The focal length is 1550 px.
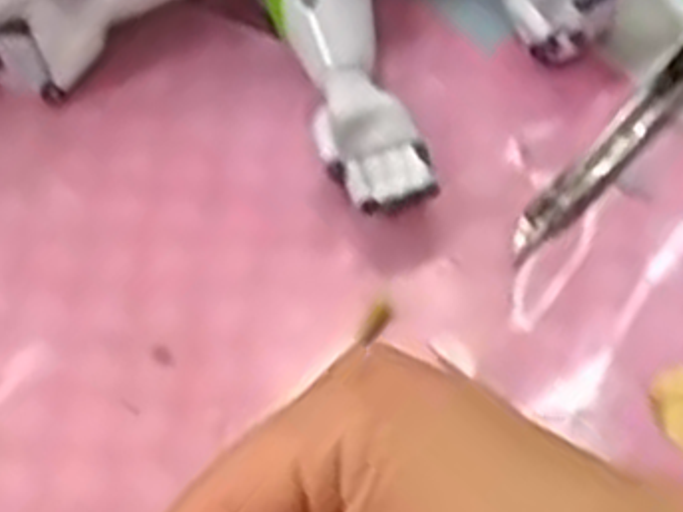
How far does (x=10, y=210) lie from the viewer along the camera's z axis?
1.446 ft

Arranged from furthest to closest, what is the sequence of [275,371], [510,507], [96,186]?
[96,186]
[275,371]
[510,507]

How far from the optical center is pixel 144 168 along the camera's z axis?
17.70 inches

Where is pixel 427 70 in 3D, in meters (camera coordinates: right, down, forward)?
(0.025, -0.055, 0.459)

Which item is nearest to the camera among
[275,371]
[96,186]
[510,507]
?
[510,507]

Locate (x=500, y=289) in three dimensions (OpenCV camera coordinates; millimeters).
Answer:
(42, 9, 413)

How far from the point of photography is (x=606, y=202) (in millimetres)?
426

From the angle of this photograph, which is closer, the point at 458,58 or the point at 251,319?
the point at 251,319

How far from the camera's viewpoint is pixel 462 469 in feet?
0.947

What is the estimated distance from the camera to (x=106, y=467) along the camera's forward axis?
39.5cm

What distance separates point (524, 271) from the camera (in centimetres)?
41.4

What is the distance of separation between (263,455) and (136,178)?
0.160 meters

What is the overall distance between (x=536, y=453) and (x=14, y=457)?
6.20 inches

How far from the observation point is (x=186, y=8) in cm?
48.4

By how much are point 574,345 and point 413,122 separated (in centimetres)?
8.3

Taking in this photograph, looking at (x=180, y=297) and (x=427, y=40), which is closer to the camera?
(x=180, y=297)

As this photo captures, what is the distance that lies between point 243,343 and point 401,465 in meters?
0.122

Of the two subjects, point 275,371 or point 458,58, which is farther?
point 458,58

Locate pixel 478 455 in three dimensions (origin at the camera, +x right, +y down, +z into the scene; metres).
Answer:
(0.026, 0.037, 0.291)

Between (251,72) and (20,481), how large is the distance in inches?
5.47

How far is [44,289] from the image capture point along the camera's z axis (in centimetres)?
42.5

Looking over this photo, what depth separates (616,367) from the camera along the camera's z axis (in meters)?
0.391
